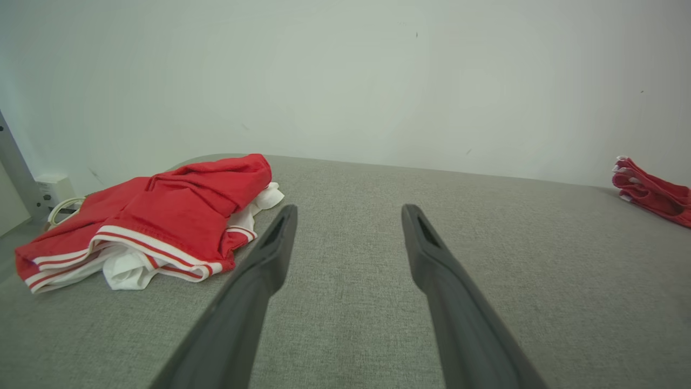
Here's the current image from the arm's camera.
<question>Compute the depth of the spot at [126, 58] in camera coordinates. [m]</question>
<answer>Roughly 0.560 meters</answer>
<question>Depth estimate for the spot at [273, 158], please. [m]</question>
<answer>Roughly 0.478 meters</answer>
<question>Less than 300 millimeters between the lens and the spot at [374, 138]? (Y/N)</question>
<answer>N</answer>
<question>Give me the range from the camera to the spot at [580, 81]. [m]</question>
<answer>Roughly 0.553 meters</answer>
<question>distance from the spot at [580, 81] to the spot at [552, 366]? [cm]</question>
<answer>Roughly 64.0 centimeters</answer>
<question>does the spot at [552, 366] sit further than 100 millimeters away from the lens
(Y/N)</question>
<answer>Y</answer>
